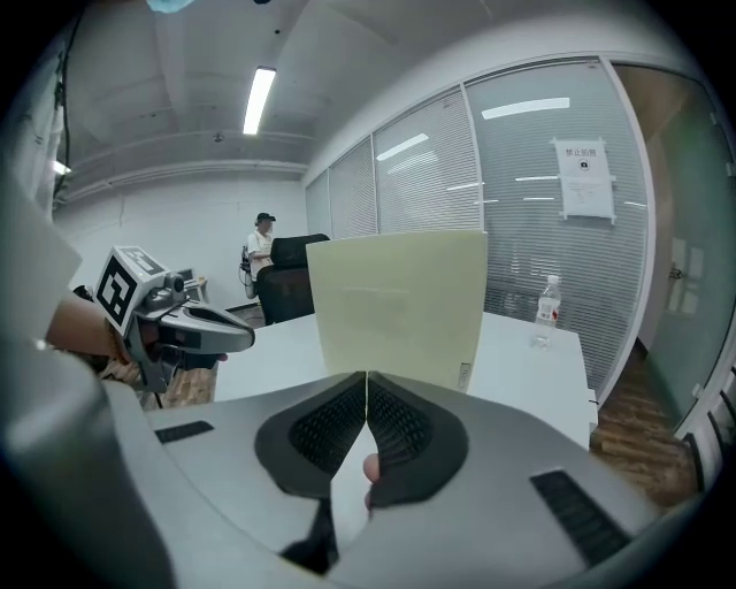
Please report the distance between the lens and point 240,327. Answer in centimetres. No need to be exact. About 17 centimetres.
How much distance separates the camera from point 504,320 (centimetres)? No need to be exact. Somewhere near 62 centimetres.
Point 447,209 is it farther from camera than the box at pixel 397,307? yes
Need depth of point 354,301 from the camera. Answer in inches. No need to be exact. I'd estimate 9 inches.
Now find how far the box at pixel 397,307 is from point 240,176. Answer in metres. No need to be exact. About 4.41 metres, straight-line.
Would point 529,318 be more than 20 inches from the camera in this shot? yes
